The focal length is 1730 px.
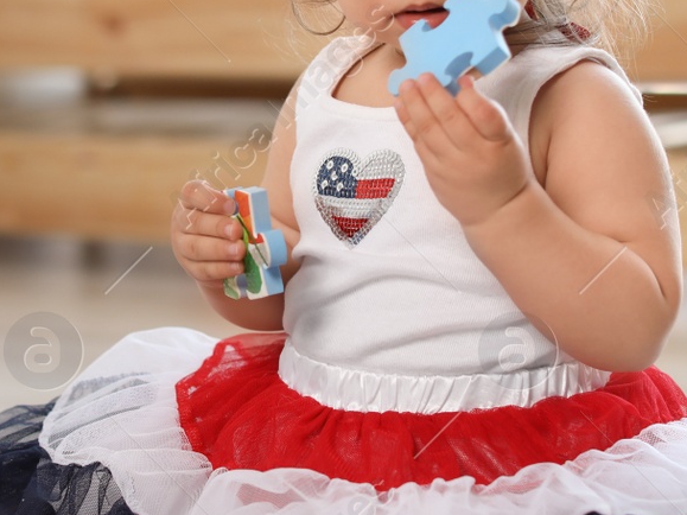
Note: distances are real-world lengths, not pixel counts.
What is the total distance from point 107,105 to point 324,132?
198 centimetres

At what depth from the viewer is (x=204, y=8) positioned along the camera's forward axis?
2212 millimetres

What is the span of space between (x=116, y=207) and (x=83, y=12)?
27 cm

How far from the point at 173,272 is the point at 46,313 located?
0.38 metres

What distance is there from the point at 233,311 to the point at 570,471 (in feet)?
0.75

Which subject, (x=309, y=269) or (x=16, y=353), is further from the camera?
(x=16, y=353)

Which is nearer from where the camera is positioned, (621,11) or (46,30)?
(621,11)

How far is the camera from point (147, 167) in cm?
227

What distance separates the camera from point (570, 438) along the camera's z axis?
2.82 ft

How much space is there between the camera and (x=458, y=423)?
2.82ft

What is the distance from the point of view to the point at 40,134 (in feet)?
7.81

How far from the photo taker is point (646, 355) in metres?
0.84

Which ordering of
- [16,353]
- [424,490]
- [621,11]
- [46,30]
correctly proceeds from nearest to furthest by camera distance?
1. [424,490]
2. [621,11]
3. [16,353]
4. [46,30]

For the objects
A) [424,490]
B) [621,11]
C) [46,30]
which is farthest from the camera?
[46,30]

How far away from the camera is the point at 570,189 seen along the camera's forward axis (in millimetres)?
867

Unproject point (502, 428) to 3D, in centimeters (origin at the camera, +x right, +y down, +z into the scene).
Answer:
(8, 8, 86)

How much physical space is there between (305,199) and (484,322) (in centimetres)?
13

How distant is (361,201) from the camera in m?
0.91

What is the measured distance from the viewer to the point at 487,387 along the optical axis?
0.87 meters

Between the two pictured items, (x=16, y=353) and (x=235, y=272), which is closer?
(x=235, y=272)

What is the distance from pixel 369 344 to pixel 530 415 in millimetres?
89

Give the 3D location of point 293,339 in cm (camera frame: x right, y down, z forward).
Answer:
(-3, 4, 95)

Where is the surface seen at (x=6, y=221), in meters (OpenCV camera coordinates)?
(-0.47, -0.05, 2.40)
